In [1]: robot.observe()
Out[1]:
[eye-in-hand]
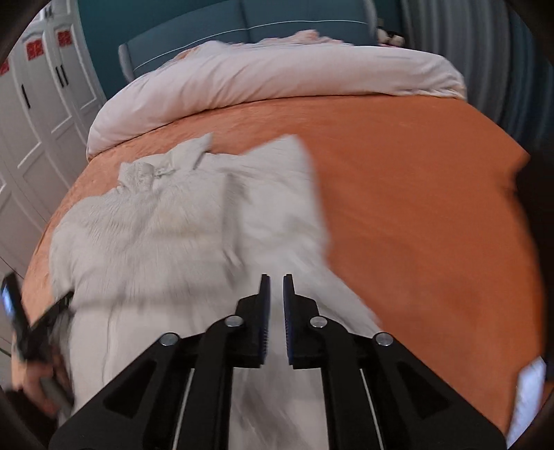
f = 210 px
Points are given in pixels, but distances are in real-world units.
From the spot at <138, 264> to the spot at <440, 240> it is 33 cm.
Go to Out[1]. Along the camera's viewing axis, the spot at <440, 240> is 20 cm out.
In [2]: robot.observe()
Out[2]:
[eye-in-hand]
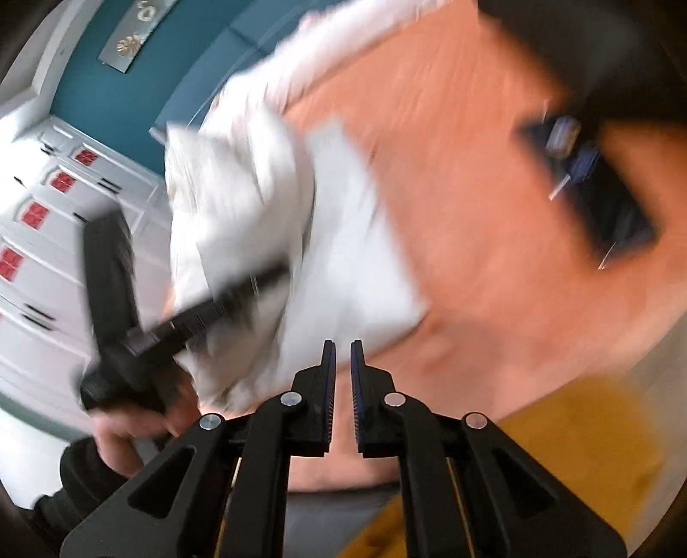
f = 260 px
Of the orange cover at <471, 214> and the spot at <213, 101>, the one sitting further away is the spot at <213, 101>.
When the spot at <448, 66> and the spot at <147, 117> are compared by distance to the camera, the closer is the spot at <448, 66>.
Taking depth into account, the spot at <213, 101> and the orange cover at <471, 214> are 176 cm apart.
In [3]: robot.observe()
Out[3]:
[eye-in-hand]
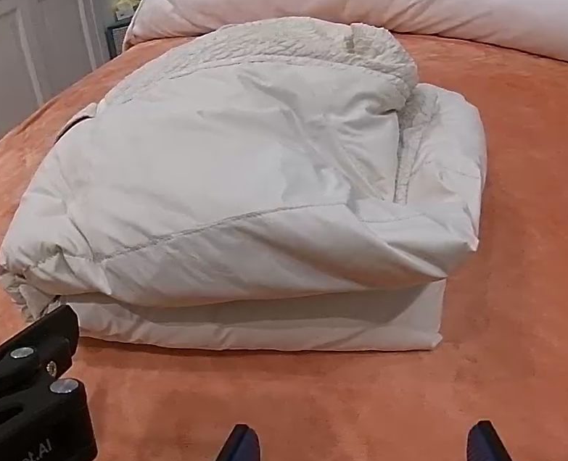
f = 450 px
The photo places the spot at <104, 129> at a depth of 25 cm.
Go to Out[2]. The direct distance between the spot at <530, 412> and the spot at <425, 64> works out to 53 cm.
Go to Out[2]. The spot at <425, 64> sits 35 cm from the camera.
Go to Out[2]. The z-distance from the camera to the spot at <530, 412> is 11 cm.
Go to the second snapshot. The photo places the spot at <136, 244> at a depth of 141 cm.
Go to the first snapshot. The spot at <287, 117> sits 47 cm from the camera.
